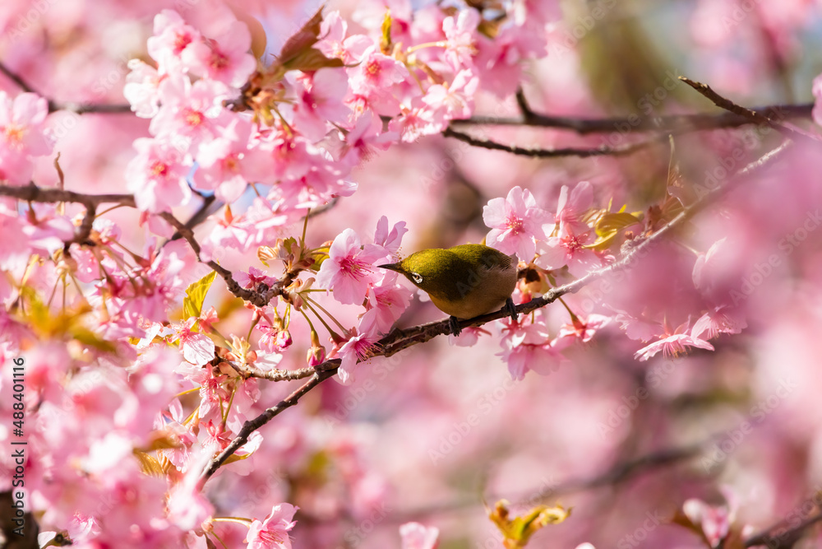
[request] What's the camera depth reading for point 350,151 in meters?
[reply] approx. 0.430m
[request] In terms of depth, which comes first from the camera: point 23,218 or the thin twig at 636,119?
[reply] point 23,218
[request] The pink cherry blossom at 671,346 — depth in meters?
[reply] approx. 0.446m
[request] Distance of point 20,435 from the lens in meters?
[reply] approx. 0.349m
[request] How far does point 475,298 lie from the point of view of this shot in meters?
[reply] approx. 0.466m
